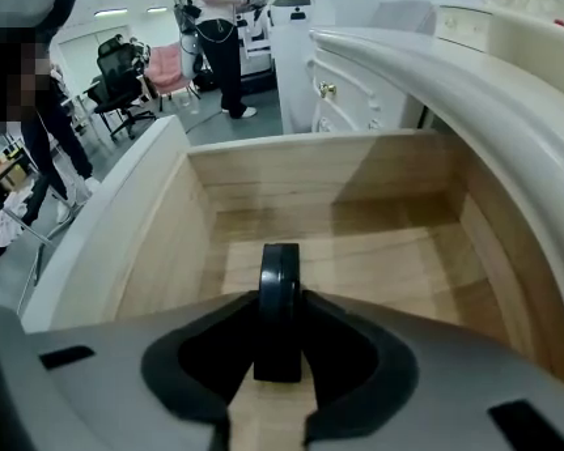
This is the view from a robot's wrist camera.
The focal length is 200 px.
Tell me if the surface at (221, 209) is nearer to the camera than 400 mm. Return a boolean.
true
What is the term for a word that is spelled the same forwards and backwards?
A palindrome
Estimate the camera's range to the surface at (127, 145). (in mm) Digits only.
1718
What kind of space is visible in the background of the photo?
An indoor room resembling an office or workshop
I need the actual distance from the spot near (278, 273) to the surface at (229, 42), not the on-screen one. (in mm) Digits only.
1835
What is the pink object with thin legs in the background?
A chair
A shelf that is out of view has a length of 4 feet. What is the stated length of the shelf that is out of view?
4 feet
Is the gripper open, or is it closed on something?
Closed on something
